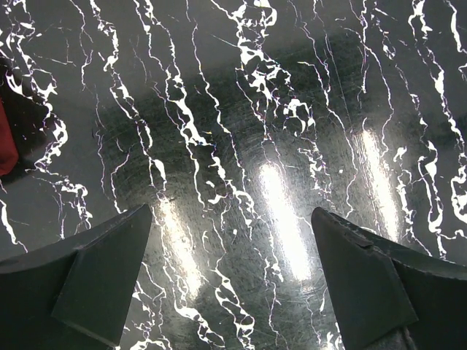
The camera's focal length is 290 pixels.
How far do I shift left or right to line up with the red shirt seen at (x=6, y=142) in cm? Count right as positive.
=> -26.3
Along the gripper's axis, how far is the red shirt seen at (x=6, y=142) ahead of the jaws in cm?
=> 15.8
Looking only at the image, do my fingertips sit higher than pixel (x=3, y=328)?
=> yes
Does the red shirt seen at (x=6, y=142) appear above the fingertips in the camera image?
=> yes
